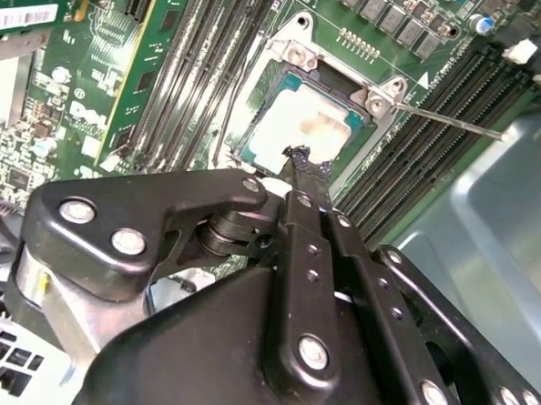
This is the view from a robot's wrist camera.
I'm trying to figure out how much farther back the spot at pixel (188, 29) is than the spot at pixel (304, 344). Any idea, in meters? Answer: 0.104 m
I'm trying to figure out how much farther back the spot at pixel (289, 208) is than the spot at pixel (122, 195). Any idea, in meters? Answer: 0.032 m
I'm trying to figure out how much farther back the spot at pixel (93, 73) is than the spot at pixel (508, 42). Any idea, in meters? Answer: 0.033 m
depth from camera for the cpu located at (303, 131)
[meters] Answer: 0.185 m
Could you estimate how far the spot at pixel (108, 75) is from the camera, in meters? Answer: 0.183 m
